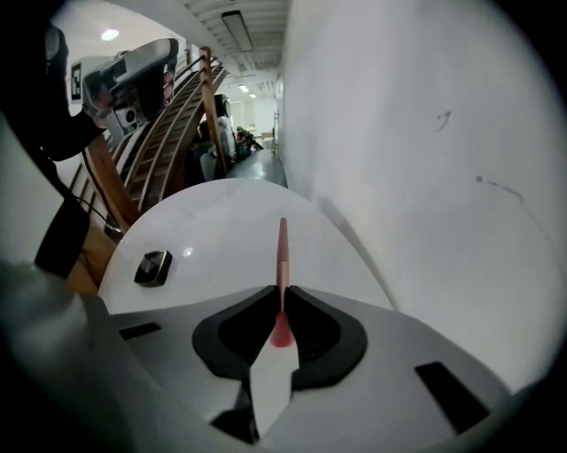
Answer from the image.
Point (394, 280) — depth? 15.3 centimetres
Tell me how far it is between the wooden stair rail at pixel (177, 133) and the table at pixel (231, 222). 205.7 centimetres
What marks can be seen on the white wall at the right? Small dark scuffs
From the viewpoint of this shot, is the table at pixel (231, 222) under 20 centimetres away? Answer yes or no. no
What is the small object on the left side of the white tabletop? A small dark, shiny, squarish object
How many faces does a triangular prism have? A triangular prism has five faces.
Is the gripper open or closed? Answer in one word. Closed
